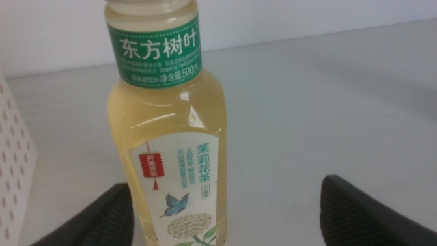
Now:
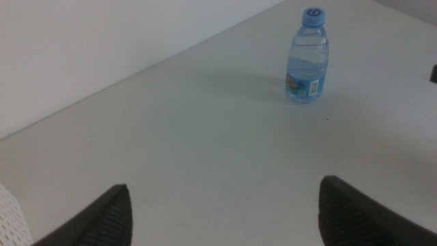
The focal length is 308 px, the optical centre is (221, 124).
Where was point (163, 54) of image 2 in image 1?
[290, 31]
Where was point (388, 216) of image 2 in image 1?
on the gripper
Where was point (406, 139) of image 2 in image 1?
out of view
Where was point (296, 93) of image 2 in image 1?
out of view
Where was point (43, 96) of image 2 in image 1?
hidden
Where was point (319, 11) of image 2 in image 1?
out of view
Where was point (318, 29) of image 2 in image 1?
out of view
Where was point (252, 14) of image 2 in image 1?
[420, 21]
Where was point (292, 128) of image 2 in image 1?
out of view
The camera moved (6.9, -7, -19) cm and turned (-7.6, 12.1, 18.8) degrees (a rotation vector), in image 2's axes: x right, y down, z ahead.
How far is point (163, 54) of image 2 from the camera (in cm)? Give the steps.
Same point in image 1: (290, 31)
Lens distortion: small
With the camera's turn undone = (290, 31) rotated by (7.6, -12.1, -18.8) degrees = (185, -21)
Shift in y = -21 - 54 = -75 px
Pixels from centre = -21 - 124 = -145 px
Depth = (focal length * move down - pixels from centre * move ahead) / shift = (308 * (-7) - (-145) * (-19)) / (-75) = (-2156 - 2755) / (-75) = -4911 / (-75) = 65.5 cm
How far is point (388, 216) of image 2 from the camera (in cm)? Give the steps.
Same point in image 1: it moves with the camera, so can't triangulate
Depth by eye ~ 8.5 cm
